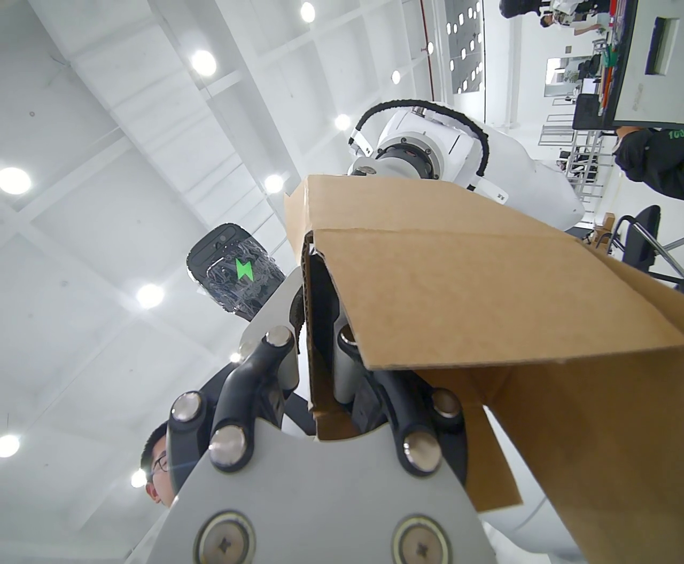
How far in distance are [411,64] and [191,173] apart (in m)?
4.554

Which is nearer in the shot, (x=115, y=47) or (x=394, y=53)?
(x=115, y=47)

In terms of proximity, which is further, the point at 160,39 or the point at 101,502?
the point at 101,502

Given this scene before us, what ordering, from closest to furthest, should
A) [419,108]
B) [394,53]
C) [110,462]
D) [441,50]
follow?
1. [419,108]
2. [110,462]
3. [394,53]
4. [441,50]

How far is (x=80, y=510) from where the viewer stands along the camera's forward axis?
3.862 meters

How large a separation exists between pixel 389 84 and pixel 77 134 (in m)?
5.001

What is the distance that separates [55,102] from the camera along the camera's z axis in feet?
9.699

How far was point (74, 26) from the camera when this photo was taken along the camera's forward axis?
106.16 inches

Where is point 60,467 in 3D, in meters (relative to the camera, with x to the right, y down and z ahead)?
(-4.152, 2.956, 3.615)

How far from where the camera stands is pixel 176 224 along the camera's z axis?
12.496 ft

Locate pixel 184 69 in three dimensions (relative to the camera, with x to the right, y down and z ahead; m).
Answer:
(-1.997, -2.868, 3.383)

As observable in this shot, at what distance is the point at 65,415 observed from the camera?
355.6 centimetres

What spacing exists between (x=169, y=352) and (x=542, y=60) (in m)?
8.032

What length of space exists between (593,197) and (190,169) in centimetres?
673.8

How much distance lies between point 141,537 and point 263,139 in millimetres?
7439

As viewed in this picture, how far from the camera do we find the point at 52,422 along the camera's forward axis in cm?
347.7

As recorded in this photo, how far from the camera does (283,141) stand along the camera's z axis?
377.9 centimetres

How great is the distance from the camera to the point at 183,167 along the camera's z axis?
3584 mm

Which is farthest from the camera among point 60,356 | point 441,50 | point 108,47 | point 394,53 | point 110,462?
point 441,50

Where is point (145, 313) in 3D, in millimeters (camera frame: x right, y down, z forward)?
(-2730, 550, 3783)

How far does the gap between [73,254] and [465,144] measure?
191.63 inches

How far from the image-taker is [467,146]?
244 mm

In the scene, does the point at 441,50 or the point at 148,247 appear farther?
the point at 441,50
